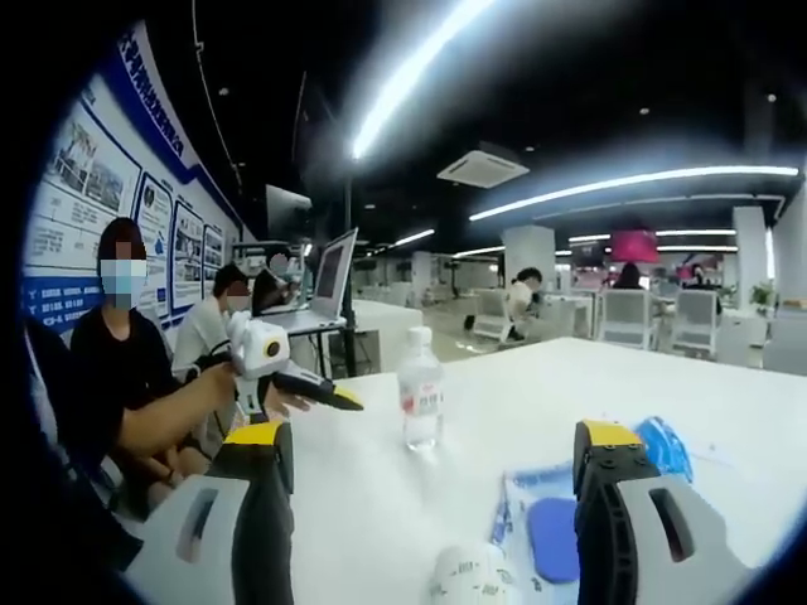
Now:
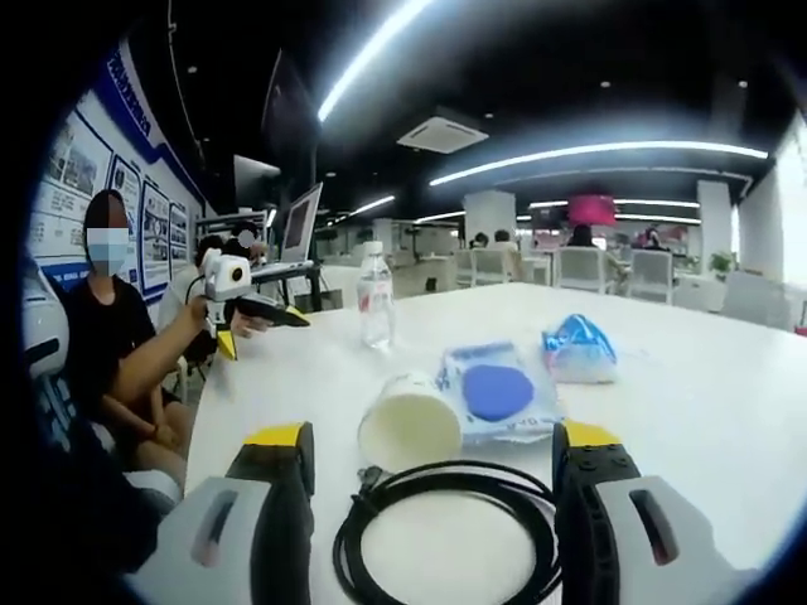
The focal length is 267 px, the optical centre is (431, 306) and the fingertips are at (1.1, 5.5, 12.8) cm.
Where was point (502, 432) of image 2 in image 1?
out of view
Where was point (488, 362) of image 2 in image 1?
[558, 492]
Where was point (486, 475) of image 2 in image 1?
out of view
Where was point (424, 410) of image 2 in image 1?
out of view
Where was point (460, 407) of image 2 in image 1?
[526, 565]
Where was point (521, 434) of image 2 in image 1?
out of view
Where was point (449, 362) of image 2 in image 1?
[511, 490]
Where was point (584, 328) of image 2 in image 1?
[663, 439]
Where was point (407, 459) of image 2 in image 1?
out of view
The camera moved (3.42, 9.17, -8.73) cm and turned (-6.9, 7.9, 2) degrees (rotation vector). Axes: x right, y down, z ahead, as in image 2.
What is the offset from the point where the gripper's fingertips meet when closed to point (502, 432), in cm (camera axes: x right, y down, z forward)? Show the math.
Same point in image 1: out of view, so can't triangulate
Depth by eye ≈ 18.2 cm
Right of the camera ≈ 5.4 cm
Down from the camera ≈ 9.6 cm
Offset = (right, down, depth) - fingertips = (5.4, 9.6, 18.2) - (1.1, 5.5, 12.8) = (4.3, 4.1, 5.4) cm
Between the fingers? no
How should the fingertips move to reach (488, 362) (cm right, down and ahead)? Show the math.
Same point in image 1: (558, 492)
Lens distortion: too large to triangulate
Depth by eye ≈ 34.0 cm
Right of the camera ≈ 7.4 cm
Down from the camera ≈ 7.3 cm
Offset = (right, down, depth) - fingertips = (7.4, 7.3, 34.0) - (1.1, 5.5, 12.8) = (6.3, 1.8, 21.2) cm
Between the fingers? no
